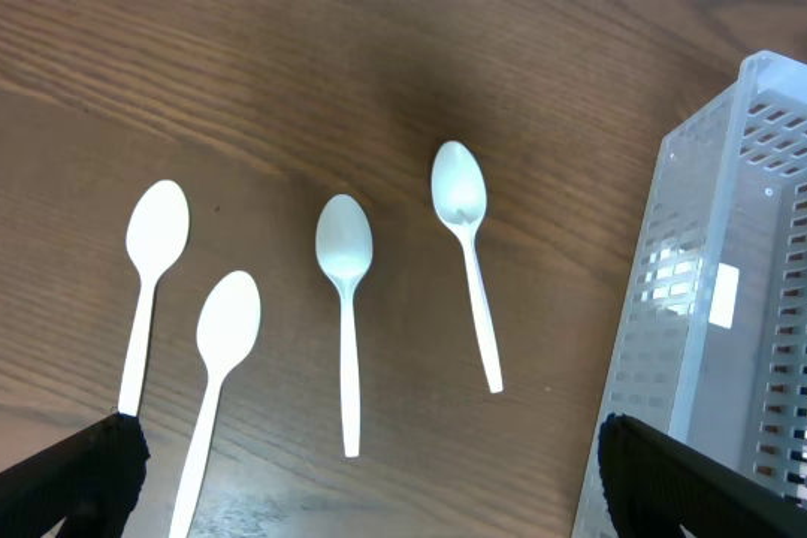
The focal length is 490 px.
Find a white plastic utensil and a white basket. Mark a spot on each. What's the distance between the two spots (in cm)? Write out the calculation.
White plastic utensil: pixel (344, 238), depth ~ 31.9 cm
White basket: pixel (727, 365), depth ~ 33.4 cm
Gap across the image ~ 27.9 cm
Depth gap = 33.4 - 31.9 = 1.5 cm
Total distance = sqrt(gap across the image**2 + depth gap**2) = sqrt(27.9**2 + 1.5**2) = 27.9 cm
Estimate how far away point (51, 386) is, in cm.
29.2
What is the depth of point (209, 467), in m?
0.293
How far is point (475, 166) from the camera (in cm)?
32.8
